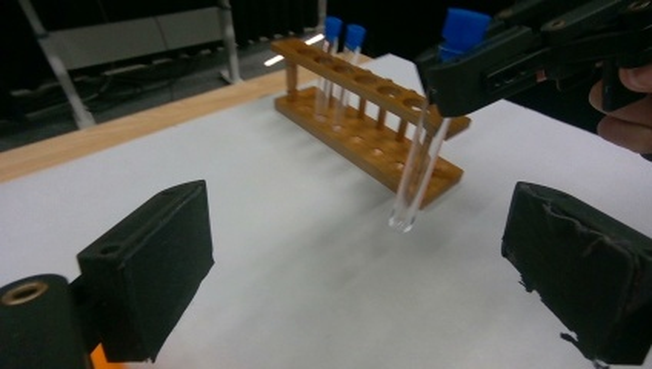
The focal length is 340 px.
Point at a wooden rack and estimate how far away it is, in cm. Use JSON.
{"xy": [374, 145], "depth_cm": 36.5}
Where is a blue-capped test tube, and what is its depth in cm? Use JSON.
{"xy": [468, 23], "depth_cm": 13.6}
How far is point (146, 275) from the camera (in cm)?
6.7
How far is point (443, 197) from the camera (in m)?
0.326
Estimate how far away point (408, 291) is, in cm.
24.8
